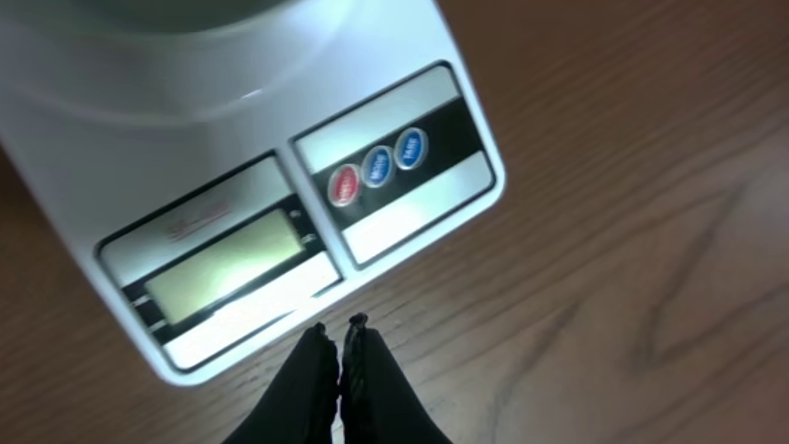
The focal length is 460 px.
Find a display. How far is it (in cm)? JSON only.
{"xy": [261, 245], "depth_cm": 16.2}
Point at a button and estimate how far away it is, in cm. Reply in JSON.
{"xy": [379, 161], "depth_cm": 16.9}
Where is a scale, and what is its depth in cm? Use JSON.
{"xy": [233, 214], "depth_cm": 15.7}
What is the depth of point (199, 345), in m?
0.16
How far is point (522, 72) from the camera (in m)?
0.20
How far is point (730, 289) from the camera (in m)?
0.23
